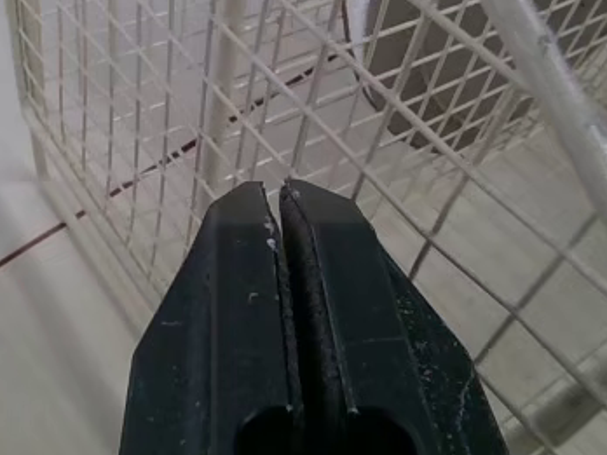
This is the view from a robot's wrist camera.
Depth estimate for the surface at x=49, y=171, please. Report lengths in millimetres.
240
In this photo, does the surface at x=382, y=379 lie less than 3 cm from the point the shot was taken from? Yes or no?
no
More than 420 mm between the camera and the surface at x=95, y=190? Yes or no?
no
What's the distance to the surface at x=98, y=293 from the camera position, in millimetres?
219
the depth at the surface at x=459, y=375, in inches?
3
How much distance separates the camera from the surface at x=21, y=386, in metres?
0.19
